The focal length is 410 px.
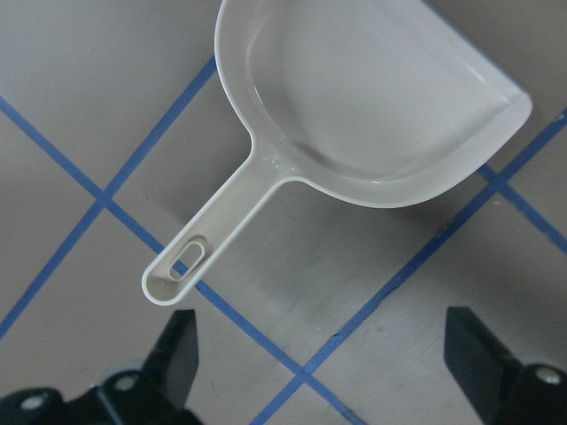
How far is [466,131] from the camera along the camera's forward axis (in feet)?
1.085

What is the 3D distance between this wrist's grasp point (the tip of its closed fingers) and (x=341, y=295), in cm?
21.1

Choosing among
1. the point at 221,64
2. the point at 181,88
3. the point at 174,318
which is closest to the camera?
the point at 174,318

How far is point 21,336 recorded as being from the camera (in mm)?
397

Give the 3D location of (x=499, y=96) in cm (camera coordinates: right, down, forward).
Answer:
(16.4, -9.0, 32.4)

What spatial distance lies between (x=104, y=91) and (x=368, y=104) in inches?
8.83

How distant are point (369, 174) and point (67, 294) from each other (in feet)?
0.977

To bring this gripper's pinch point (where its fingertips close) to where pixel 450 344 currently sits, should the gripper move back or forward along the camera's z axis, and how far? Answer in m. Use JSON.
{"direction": "back", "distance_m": 0.019}

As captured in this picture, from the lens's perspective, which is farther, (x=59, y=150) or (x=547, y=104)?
(x=59, y=150)

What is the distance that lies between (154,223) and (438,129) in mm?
254

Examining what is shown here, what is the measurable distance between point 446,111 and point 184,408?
0.313m

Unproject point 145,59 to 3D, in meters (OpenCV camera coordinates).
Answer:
(-0.122, -0.128, 0.348)

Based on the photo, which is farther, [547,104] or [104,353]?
[104,353]

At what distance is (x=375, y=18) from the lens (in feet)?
1.066

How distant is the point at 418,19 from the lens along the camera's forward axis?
32.3 cm

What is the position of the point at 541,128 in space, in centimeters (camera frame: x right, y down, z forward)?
(20.1, -6.6, 33.0)

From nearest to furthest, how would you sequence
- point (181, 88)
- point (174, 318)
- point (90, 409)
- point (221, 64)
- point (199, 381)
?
point (90, 409) < point (174, 318) < point (221, 64) < point (181, 88) < point (199, 381)

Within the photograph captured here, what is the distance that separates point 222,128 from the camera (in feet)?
1.153

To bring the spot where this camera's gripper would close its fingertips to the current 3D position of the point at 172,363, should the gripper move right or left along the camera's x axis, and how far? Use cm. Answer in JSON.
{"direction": "left", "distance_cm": 4.4}

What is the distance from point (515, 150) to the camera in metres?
0.334

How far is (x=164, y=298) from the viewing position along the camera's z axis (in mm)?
271

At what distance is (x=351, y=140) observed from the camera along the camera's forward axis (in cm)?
34.0

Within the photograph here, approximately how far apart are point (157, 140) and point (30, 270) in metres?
0.176

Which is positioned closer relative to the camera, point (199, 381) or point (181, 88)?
point (181, 88)

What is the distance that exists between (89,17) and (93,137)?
0.328ft

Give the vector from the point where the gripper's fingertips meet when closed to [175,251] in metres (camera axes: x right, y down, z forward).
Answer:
(-0.090, -0.011, 0.125)

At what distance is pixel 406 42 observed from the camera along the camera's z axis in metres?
0.326
